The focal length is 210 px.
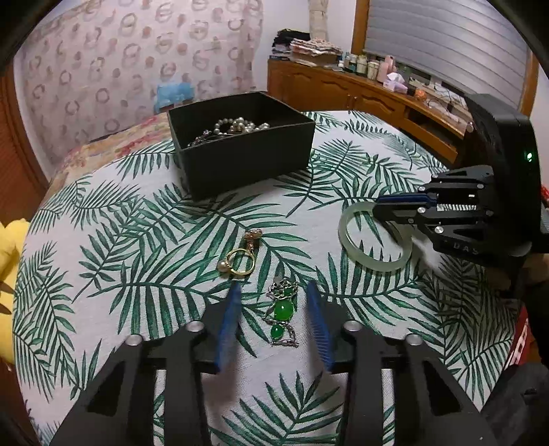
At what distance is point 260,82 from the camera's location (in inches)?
70.49

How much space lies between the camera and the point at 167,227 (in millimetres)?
165

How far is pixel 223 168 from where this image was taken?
0.558 ft

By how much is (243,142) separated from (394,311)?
0.578ft

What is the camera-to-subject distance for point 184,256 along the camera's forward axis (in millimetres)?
150

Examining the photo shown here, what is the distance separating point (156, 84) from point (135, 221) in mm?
1956

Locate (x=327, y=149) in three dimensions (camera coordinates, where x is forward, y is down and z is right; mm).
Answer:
(255, -110, 69)

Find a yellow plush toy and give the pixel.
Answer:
(10, 246)

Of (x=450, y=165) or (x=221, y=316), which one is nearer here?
(x=221, y=316)

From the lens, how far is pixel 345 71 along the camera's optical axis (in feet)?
4.001

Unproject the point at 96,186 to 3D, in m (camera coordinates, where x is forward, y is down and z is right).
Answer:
(0.199, -0.062, -0.234)

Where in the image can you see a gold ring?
(242, 271)

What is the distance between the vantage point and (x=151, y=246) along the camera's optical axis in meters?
0.152

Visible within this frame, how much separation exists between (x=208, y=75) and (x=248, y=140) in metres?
2.002

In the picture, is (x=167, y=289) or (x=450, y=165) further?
(x=450, y=165)

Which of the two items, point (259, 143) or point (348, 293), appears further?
point (259, 143)

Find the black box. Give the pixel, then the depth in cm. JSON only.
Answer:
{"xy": [247, 164], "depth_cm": 18.0}

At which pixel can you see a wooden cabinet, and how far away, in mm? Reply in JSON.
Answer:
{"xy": [343, 89], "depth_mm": 1162}

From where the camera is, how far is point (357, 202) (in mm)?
196

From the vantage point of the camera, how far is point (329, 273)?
14.8 cm

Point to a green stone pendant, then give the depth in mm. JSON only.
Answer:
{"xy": [283, 310], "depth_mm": 129}

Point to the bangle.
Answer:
(381, 266)

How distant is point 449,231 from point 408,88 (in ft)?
5.106
